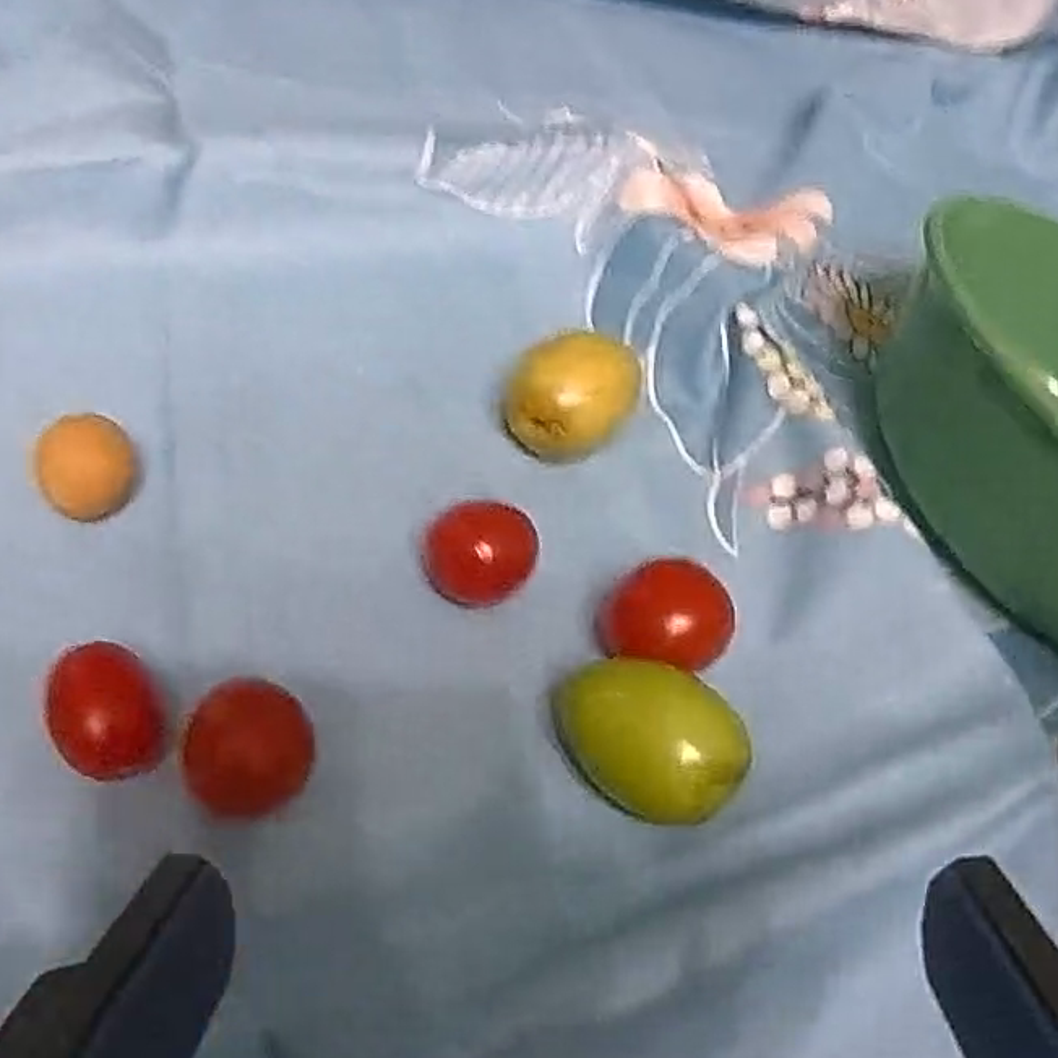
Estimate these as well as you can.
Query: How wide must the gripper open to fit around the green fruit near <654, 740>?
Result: 0.044 m
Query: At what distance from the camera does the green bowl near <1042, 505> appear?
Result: 0.274 m
